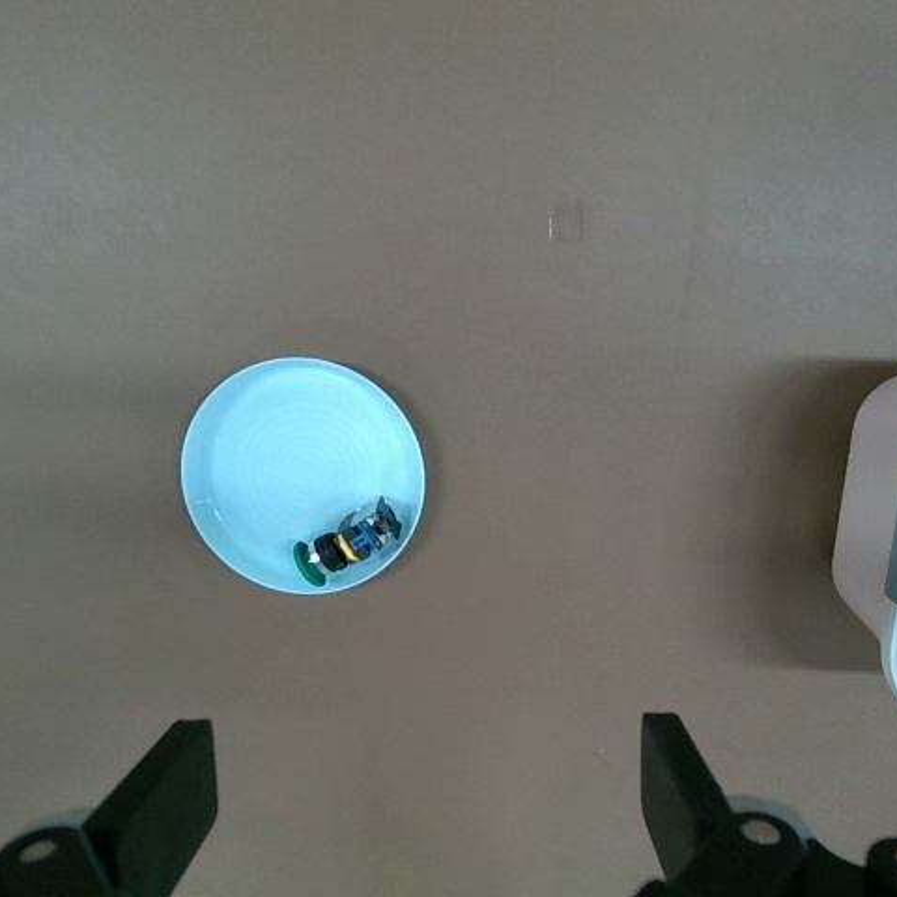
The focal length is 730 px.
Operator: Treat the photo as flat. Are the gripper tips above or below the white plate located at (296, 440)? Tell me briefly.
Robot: The gripper tips appear below the white plate located at (296, 440) in the photo.
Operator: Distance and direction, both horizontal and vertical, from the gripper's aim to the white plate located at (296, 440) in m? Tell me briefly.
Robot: 0.130 meters to the left and 0.040 meters up.
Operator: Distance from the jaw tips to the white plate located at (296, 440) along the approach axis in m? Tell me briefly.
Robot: Approximately 0.396 meters.
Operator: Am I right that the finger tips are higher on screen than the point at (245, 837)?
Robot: Yes.
